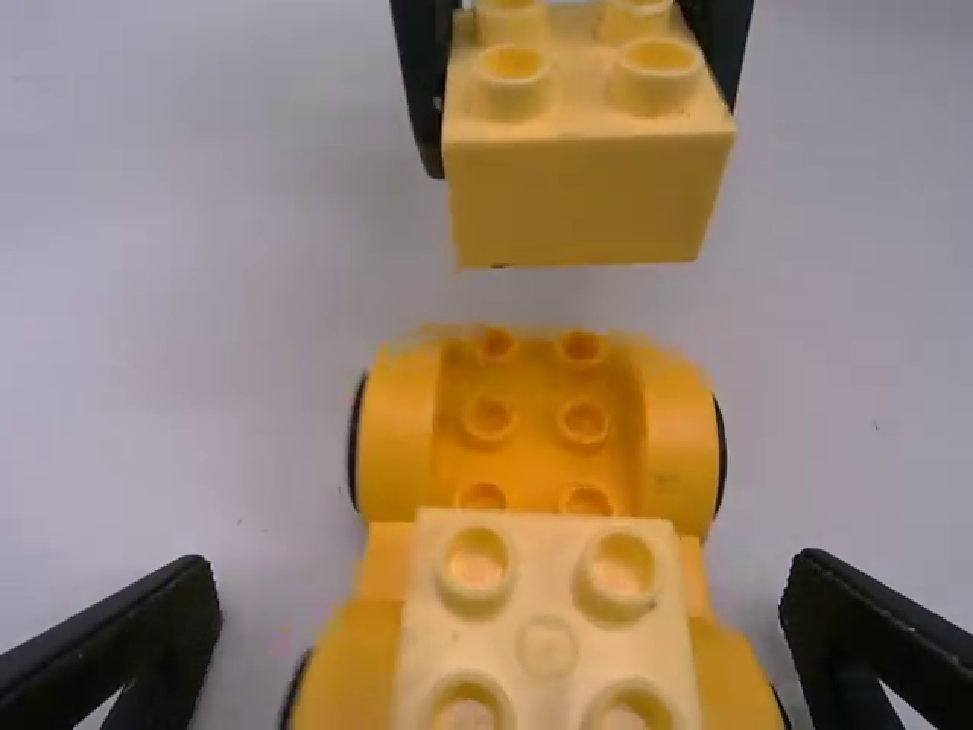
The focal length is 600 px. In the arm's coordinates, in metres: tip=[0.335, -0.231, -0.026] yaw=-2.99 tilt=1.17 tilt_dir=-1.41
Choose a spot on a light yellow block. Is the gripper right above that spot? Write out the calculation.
Light yellow block: pixel (554, 615)
Where the gripper would land: (502, 586)
Error right in the image ≈ 0.007 m
Error up in the image ≈ -0.014 m
Image right, in the arm's axes = (cos(yaw), sin(yaw)) = (cos(-2.99), sin(-2.99)) = (-0.989, -0.151)
Image up, in the arm's axes = (-sin(yaw), cos(yaw)) = (0.151, -0.989)
Move = error right × image right + error up × image up = 0.007 × (-0.989, -0.151) + (-0.014) × (0.151, -0.989) = (-0.009, 0.013) m
Target = tip + move = (0.335, -0.231) + (-0.009, 0.013) = (0.326, -0.218) m
Length of the move = √((-0.009)² + 0.013²) = 0.016 m
Lined up (within 0.02 m)? 0.016 < 0.02, so yes
